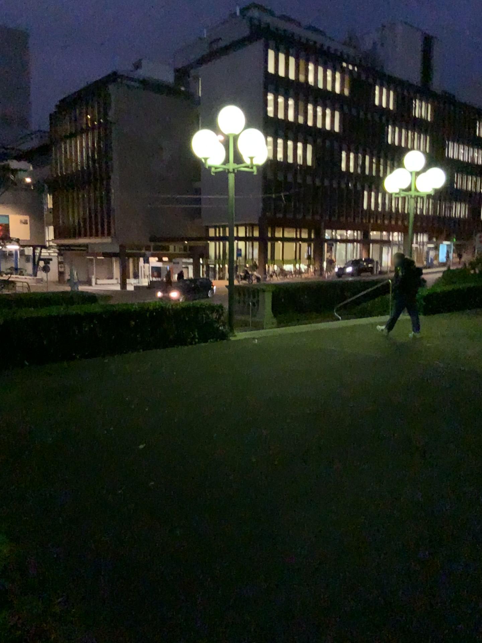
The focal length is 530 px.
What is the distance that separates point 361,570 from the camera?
8.86 ft

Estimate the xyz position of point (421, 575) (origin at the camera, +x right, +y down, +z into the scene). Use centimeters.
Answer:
(91, 130, 266)

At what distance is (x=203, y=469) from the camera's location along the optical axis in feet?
13.0

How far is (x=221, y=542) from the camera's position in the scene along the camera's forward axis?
2957mm

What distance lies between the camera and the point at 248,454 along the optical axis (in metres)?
4.24

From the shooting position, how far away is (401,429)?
191 inches

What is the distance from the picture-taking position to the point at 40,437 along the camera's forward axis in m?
4.61

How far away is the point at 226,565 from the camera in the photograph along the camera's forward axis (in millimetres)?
2748

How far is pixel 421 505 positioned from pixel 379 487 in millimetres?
327

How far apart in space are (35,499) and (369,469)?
7.70 feet

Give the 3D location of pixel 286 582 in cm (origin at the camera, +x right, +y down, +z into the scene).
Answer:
(23, 131, 260)

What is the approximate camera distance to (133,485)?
369 centimetres

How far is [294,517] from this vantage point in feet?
10.6

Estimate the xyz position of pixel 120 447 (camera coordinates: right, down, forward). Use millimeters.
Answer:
(-984, 1092, 4387)
